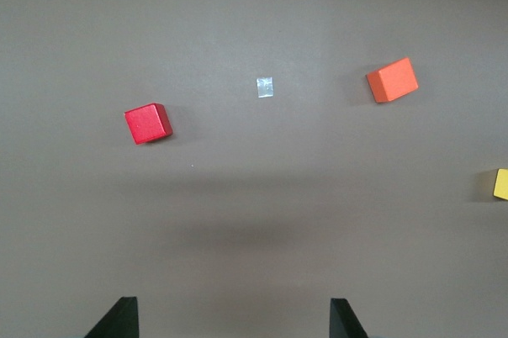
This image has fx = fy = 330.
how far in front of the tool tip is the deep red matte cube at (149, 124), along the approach Something like 0.319 meters.
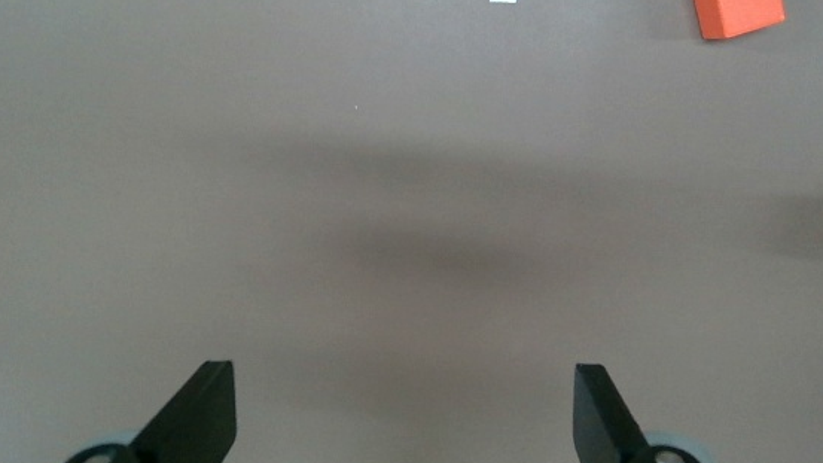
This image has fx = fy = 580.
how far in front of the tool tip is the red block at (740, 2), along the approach Something like 0.307 meters.
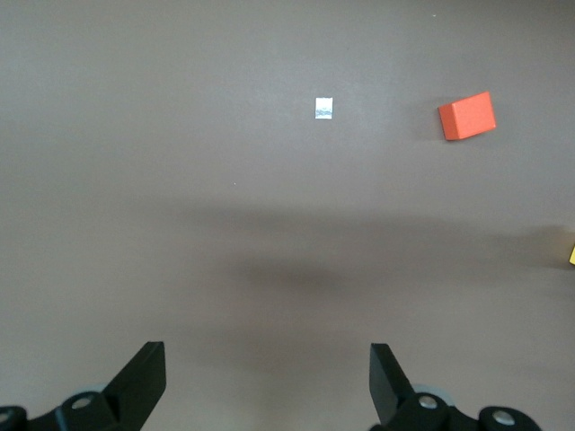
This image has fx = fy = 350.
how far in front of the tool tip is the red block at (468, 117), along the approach Something like 0.302 meters.
